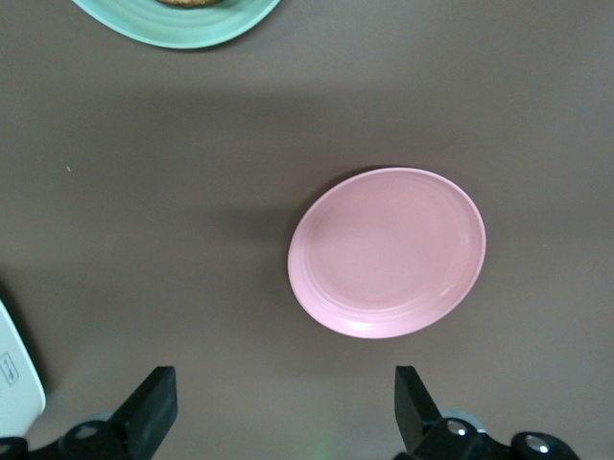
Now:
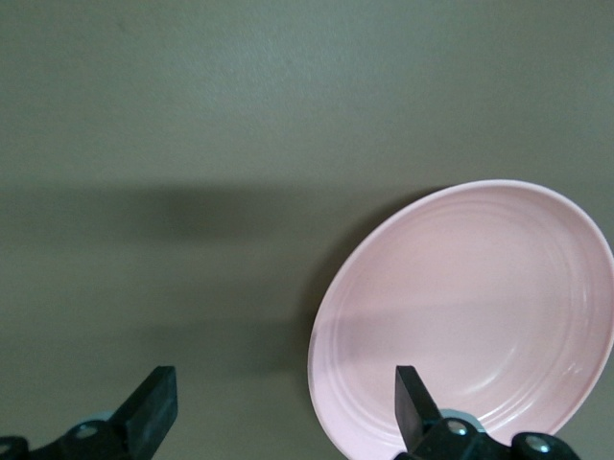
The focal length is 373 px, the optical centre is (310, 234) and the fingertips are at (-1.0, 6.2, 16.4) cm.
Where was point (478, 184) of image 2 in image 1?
[408, 169]
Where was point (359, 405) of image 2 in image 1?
[319, 287]
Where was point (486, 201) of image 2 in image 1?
[409, 179]
